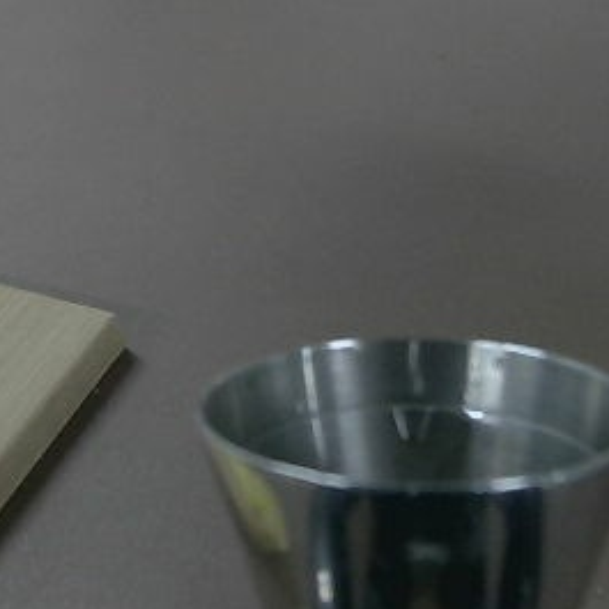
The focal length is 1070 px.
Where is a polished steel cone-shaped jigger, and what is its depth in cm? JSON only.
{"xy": [426, 486], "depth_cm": 9.4}
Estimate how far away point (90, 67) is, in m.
0.565
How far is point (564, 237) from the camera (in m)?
0.416
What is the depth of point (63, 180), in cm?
48.3
